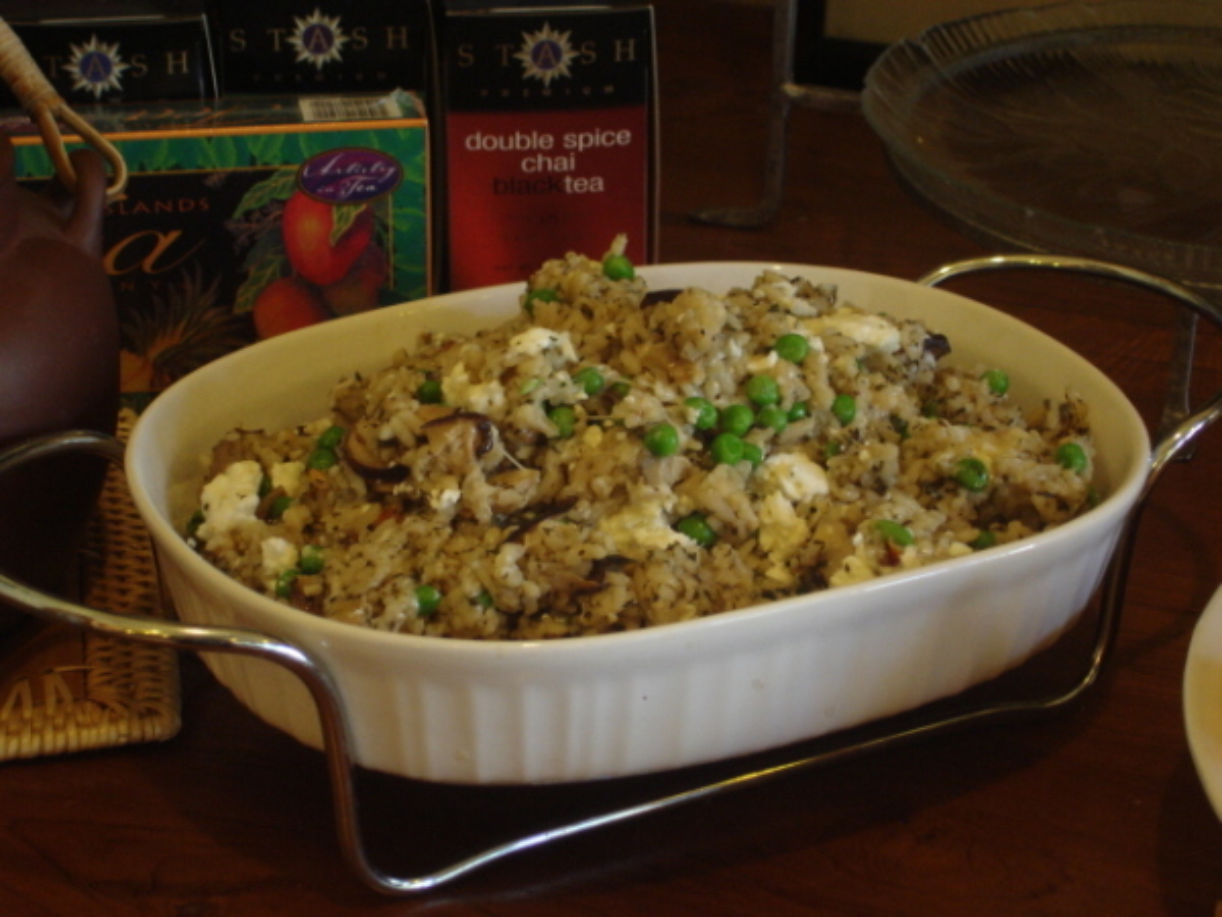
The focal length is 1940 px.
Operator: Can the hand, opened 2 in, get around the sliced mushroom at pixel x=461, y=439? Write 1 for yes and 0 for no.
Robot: 1
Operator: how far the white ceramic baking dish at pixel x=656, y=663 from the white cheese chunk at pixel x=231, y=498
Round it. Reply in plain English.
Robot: Roughly 5 in.
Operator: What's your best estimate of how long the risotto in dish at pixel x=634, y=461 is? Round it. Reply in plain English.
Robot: 10 in end to end.
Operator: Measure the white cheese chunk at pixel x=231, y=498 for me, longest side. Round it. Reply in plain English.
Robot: 1 in.
